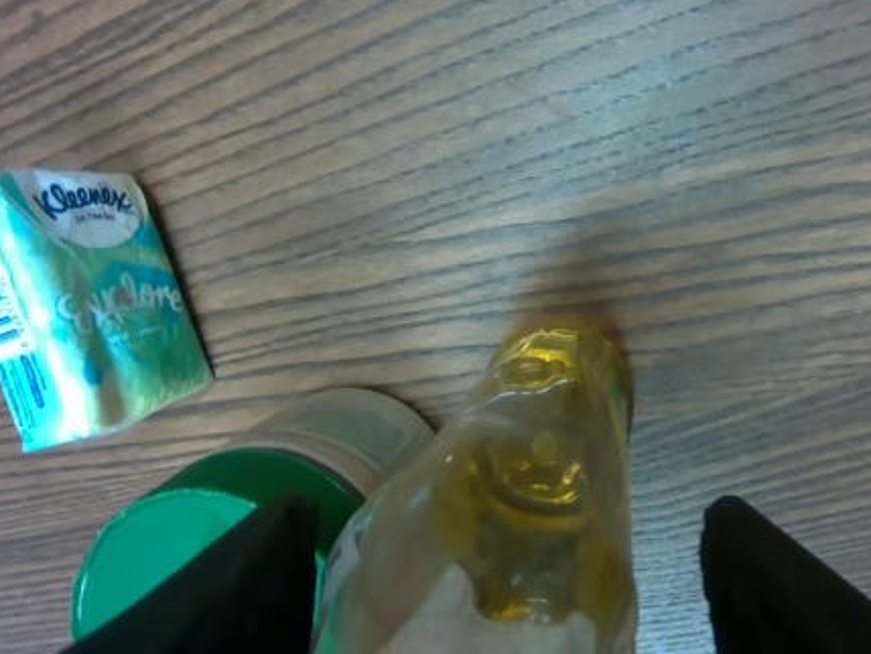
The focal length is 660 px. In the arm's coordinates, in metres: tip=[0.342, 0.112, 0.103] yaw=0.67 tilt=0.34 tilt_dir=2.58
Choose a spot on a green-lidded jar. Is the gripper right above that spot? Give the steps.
Green-lidded jar: at (145, 549)
Going straight down, the gripper lands at: (571, 359)
Offset right in the picture ≈ -0.082 m
Offset up in the picture ≈ -0.025 m
Picture right, in the arm's axes = (cos(yaw), sin(yaw)) = (cos(0.67), sin(0.67)) = (0.784, 0.621)
Picture up, in the arm's axes = (-sin(yaw), cos(yaw)) = (-0.621, 0.784)
Move = offset right * picture right + offset up * picture up = -0.082 * (0.784, 0.621) + (-0.025) * (-0.621, 0.784) = (-0.049, -0.071) m
Goal = tip + move = (0.342, 0.112) + (-0.049, -0.071) = (0.293, 0.041) m
Length of the move = sqrt((-0.049)^2 + (-0.071)^2) = 0.086 m
Lined up (within 0.02 m)? 0.086 >= 0.02, so no
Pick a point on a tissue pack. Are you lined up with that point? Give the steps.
Tissue pack: at (68, 299)
Going straight down, the gripper lands at: (571, 359)
Offset right in the picture ≈ -0.133 m
Offset up in the picture ≈ 0.020 m
Picture right, in the arm's axes = (cos(yaw), sin(yaw)) = (cos(0.67), sin(0.67)) = (0.784, 0.621)
Picture up, in the arm's axes = (-sin(yaw), cos(yaw)) = (-0.621, 0.784)
Move = offset right * picture right + offset up * picture up = -0.133 * (0.784, 0.621) + 0.020 * (-0.621, 0.784) = (-0.117, -0.067) m
Goal = tip + move = (0.342, 0.112) + (-0.117, -0.067) = (0.225, 0.045) m
Length of the move = sqrt((-0.117)^2 + (-0.067)^2) = 0.135 m
Lined up (within 0.02 m)? 0.135 >= 0.02, so no
